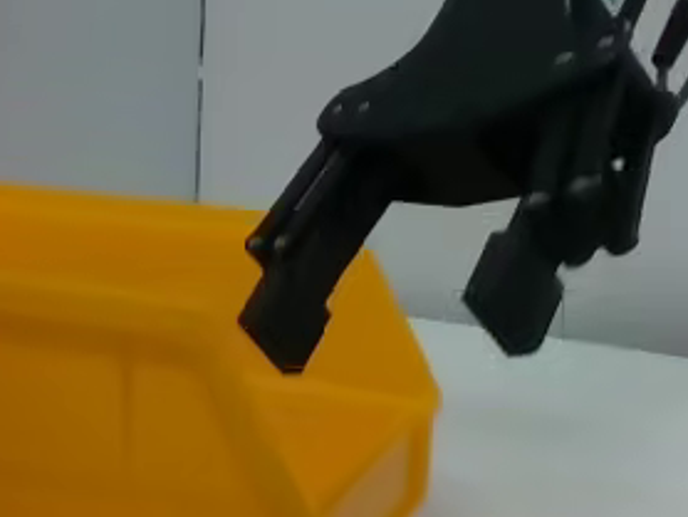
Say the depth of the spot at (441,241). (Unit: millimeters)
908 mm
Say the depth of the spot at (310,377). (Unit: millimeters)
545 mm
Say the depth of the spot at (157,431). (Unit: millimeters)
427 mm
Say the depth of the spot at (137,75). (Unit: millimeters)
864 mm
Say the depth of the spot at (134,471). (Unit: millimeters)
433 mm
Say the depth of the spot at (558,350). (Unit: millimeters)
836 mm
